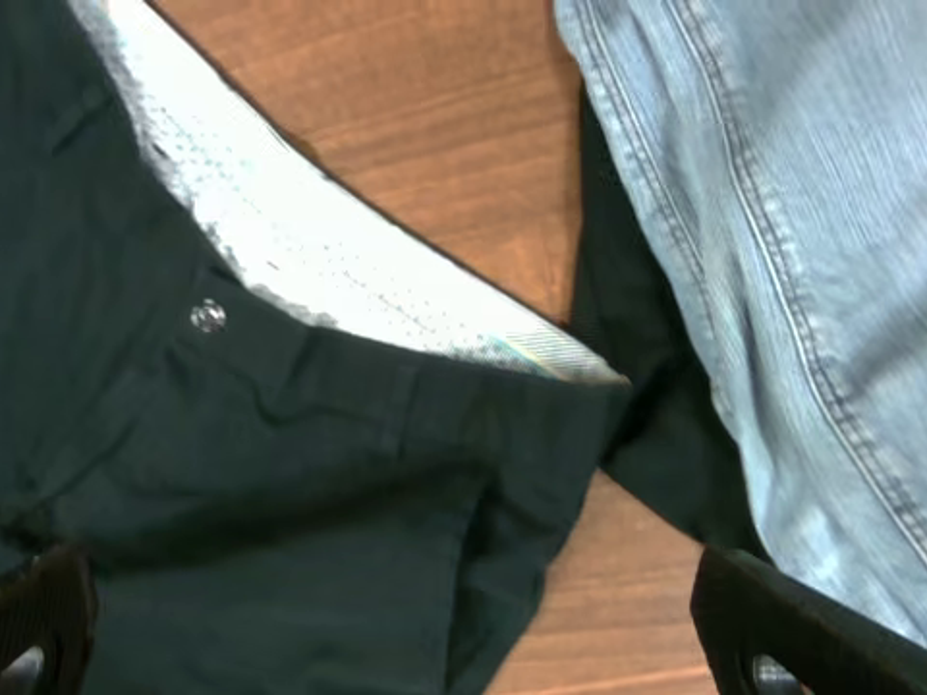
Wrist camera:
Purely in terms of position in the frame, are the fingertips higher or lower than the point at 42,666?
Higher.
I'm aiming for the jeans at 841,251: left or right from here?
right
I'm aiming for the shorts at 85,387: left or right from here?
left
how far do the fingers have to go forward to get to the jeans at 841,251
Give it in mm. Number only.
155
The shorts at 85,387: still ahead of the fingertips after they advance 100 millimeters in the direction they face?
Yes.
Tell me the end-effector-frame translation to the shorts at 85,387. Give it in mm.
174 to the left, 88 down, 223 forward
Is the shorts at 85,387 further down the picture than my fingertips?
No.
